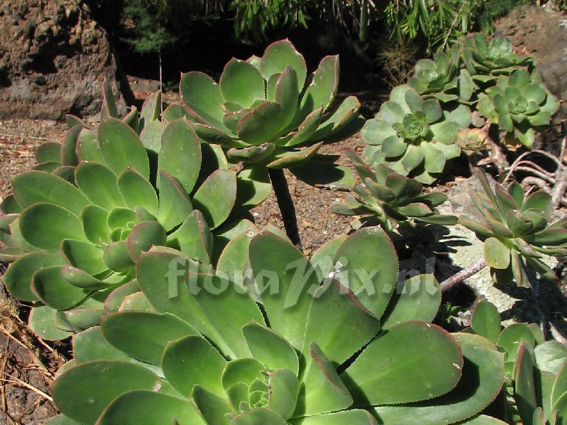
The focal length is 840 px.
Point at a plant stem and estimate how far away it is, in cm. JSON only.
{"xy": [285, 204], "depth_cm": 65.3}
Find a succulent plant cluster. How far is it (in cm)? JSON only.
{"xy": [311, 368], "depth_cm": 49.0}
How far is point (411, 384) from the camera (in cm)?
46.9
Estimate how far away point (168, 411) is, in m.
0.488
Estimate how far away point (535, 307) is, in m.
0.825
